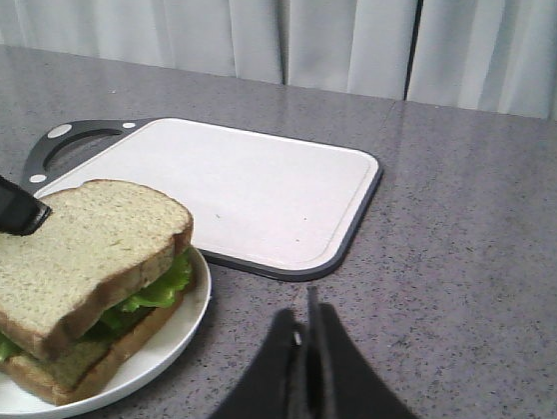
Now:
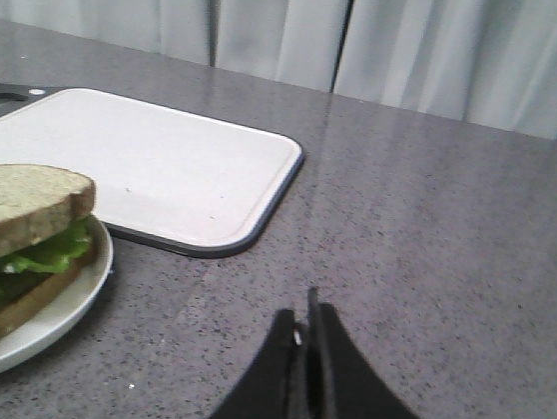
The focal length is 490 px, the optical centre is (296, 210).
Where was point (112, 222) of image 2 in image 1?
[207, 249]
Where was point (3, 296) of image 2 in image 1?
[120, 327]
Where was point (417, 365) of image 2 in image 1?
[519, 394]
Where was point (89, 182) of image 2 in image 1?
[187, 216]
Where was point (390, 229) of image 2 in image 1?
[479, 244]
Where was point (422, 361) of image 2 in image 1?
[524, 390]
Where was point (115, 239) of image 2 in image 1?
[211, 265]
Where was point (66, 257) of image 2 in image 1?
[171, 290]
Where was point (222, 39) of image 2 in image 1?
[293, 57]
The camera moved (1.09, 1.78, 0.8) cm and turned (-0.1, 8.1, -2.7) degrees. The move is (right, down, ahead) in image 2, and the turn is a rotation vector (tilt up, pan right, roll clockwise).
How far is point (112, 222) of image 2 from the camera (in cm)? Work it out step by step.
Same point in image 1: (207, 249)
Lens distortion: small
Without the rotation = (207, 249) rotated by (0.1, -8.1, 2.7) degrees = (131, 244)
Disparity in y = 244 - 222 = 22 px
Pixels from centre = 244 - 210 = 34 px
Depth = (focal length * move down - pixels from centre * move ahead) / disparity = (490 * 1.78 - 34 * 0.8) / 22 = (872.2 - 27.2) / 22 = 845 / 22 = 38.4 cm
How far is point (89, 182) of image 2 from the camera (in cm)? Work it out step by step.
Same point in image 1: (187, 216)
Lens distortion: small
Without the rotation = (187, 216) rotated by (0.1, -8.1, 2.7) degrees = (111, 208)
Disparity in y = 208 - 182 = 26 px
Pixels from centre = 208 - 210 = -2 px
Depth = (focal length * move down - pixels from centre * move ahead) / disparity = (490 * 1.78 - (-2) * 0.8) / 26 = (872.2 - (-1.6)) / 26 = 873.8 / 26 = 33.6 cm
